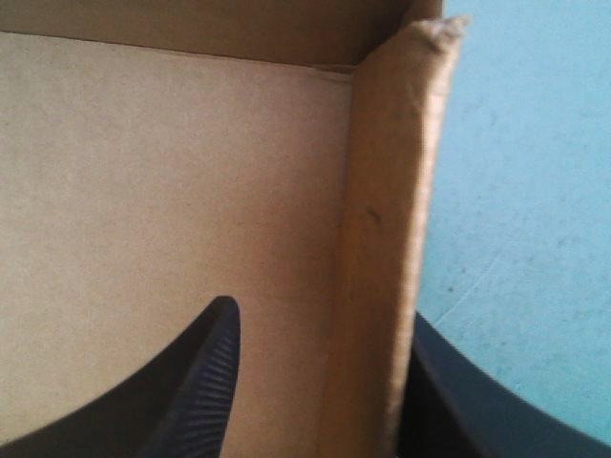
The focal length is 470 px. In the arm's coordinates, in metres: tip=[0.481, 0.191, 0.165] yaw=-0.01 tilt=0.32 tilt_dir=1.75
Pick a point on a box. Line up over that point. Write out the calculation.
Box: at (204, 159)
Where the gripper would land: (317, 279)
Error right in the image ≈ -0.045 m
Error up in the image ≈ 0.048 m
Image right, in the arm's axes = (cos(yaw), sin(yaw)) = (cos(-0.01), sin(-0.01)) = (1.000, -0.010)
Image up, in the arm's axes = (-sin(yaw), cos(yaw)) = (0.010, 1.000)
Move = error right × image right + error up × image up = -0.045 × (1.000, -0.010) + 0.048 × (0.010, 1.000) = (-0.045, 0.048) m
Target = tip + move = (0.481, 0.191) + (-0.045, 0.048) = (0.436, 0.239) m
Length of the move = √((-0.045)² + 0.048²) = 0.066 m
Lined up already (within 0.02 m)? 0.066 ≥ 0.02, so no
